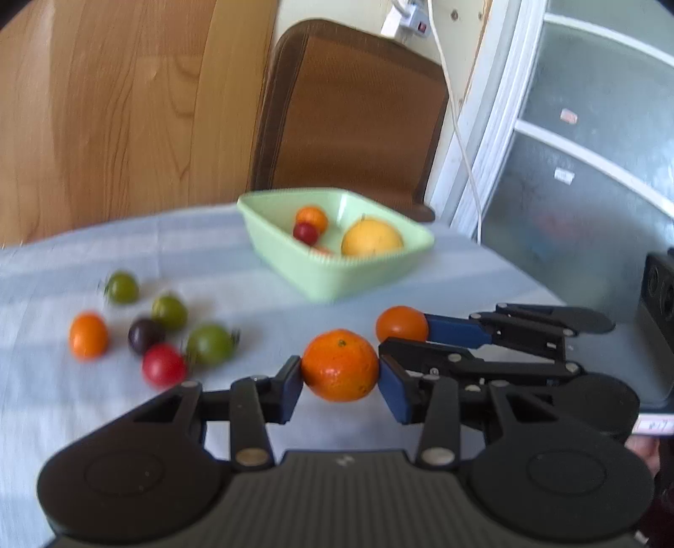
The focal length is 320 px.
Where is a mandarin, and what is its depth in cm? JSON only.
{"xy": [339, 365], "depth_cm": 13.7}
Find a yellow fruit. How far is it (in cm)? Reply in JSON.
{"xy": [372, 241], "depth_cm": 28.9}
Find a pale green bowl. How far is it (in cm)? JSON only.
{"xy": [358, 274], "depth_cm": 26.2}
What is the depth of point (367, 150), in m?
0.499
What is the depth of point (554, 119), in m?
0.431
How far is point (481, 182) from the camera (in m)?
0.590
